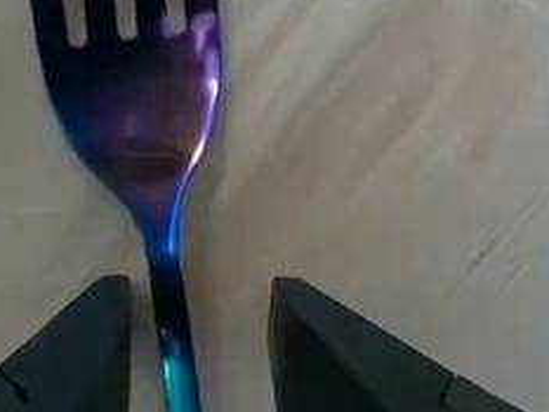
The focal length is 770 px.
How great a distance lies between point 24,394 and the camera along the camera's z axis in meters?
0.068

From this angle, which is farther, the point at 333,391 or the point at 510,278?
the point at 510,278

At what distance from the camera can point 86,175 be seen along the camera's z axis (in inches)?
4.00

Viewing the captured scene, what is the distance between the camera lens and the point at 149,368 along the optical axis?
11.0 centimetres

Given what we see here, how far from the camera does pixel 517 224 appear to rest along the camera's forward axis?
0.120m

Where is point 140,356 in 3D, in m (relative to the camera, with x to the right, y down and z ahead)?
(-0.020, 0.022, 0.109)

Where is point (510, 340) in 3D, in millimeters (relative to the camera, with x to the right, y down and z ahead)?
(35, 20, 125)

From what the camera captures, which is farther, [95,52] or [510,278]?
[510,278]

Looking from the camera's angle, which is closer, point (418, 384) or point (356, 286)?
point (418, 384)

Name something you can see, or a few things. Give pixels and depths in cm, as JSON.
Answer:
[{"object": "fork", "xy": [149, 107], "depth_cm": 9.8}]

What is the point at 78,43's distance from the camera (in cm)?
9.6

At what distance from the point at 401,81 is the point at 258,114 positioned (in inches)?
0.82

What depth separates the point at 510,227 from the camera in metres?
0.120

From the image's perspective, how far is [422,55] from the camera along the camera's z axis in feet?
0.362

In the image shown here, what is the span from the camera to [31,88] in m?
0.097

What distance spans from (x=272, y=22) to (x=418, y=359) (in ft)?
0.157

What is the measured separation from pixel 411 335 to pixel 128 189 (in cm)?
4.9

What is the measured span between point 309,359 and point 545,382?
0.056 m
